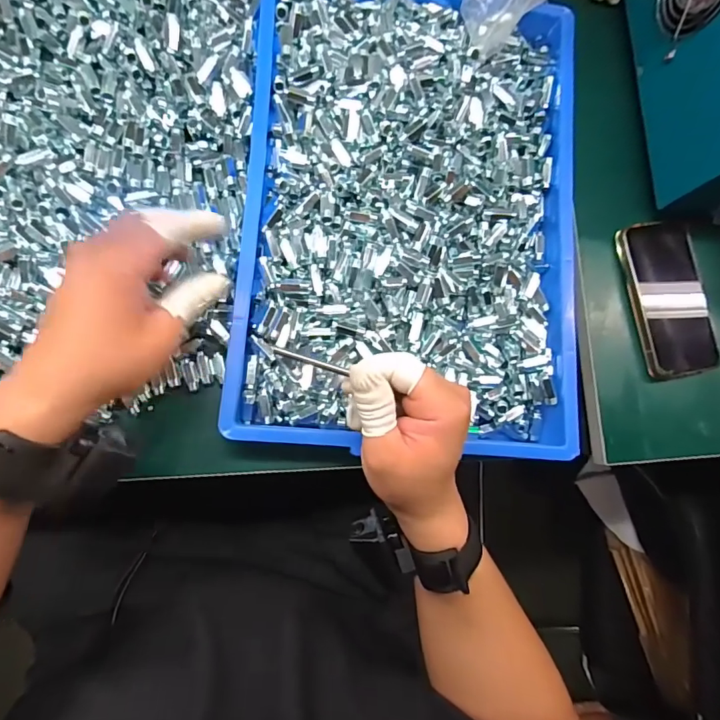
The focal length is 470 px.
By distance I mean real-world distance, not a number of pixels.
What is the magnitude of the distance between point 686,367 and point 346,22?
1.486ft

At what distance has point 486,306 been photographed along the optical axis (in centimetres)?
42.8

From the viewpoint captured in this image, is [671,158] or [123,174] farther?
[671,158]

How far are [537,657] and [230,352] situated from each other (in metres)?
0.334

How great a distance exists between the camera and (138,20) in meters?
0.403

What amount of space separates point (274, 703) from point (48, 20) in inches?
22.05

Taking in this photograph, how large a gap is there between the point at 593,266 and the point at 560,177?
10.0 centimetres

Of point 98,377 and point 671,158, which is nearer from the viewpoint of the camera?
point 98,377

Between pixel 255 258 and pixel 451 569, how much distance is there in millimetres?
274

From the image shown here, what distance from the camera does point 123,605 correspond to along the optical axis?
0.438 m

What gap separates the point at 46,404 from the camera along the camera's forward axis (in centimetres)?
24.2

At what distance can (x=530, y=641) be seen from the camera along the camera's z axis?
0.365 metres

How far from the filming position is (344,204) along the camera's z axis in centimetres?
39.8

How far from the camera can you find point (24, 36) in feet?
1.280

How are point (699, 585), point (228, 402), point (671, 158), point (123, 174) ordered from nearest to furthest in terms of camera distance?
point (228, 402), point (123, 174), point (671, 158), point (699, 585)

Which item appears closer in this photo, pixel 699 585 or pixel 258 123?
pixel 258 123

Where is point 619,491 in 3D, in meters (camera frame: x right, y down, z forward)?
(0.419, 0.217, 0.779)

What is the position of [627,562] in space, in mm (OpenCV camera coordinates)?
(431, 331, 773)

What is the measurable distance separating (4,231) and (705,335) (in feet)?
2.082

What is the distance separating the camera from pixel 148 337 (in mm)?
265

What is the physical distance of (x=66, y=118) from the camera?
37.7 cm

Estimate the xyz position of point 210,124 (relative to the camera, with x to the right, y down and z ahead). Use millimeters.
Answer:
(-132, -204, 407)

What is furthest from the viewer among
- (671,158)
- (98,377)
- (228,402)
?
(671,158)
